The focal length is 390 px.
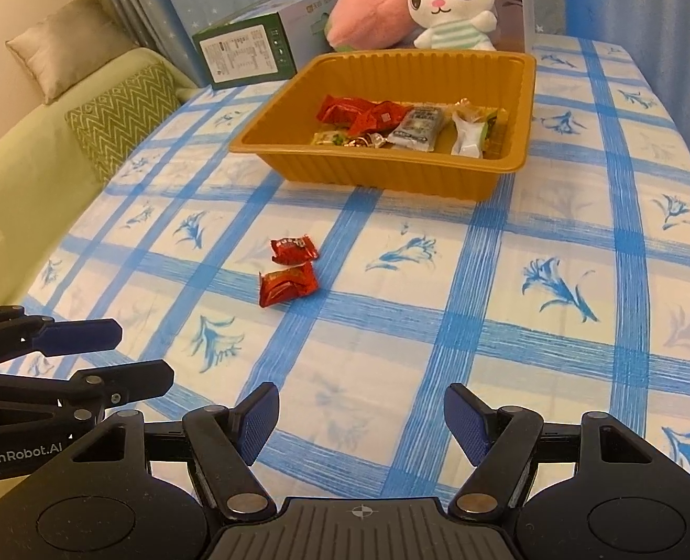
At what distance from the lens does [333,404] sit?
24.2cm

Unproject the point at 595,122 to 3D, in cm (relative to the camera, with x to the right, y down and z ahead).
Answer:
(27.9, -18.2, 35.1)

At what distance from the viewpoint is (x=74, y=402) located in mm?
122

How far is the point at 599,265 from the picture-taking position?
250 mm

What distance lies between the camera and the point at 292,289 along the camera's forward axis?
0.296 m

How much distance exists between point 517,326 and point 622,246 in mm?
121

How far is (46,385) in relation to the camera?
11.6 cm

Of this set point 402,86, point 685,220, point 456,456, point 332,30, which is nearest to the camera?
point 456,456

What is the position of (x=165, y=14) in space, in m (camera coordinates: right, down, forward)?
(-0.693, -1.021, 1.130)

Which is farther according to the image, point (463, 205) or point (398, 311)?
point (463, 205)

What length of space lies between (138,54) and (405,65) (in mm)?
1343

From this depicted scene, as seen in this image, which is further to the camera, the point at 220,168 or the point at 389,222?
the point at 220,168

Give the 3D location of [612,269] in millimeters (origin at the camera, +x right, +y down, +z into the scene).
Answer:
(200, -10, 245)

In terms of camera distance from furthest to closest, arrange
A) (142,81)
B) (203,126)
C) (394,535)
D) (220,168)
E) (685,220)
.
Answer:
1. (142,81)
2. (203,126)
3. (220,168)
4. (685,220)
5. (394,535)

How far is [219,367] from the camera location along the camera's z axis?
0.283 m

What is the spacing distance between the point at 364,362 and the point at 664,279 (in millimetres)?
238

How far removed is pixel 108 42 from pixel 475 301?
64.99 inches

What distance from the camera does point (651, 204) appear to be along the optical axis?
268 mm

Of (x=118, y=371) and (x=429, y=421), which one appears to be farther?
(x=429, y=421)

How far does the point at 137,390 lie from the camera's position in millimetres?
161

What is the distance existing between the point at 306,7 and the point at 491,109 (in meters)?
0.401

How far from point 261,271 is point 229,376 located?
99 millimetres

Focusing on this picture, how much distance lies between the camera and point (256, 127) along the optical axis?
1.238 ft
